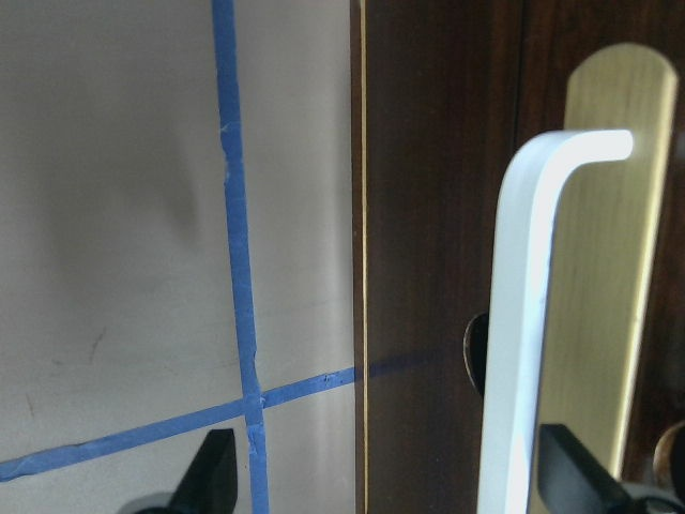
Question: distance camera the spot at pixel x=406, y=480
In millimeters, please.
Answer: 260 millimeters

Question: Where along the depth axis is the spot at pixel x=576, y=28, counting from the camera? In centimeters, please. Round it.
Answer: 14 centimeters

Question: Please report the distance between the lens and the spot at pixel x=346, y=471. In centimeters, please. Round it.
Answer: 32 centimeters

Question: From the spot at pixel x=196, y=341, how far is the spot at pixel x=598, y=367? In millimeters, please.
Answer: 185 millimeters

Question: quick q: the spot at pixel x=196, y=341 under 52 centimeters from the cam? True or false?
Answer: true

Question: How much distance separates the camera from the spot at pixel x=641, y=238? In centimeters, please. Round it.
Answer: 12 centimeters

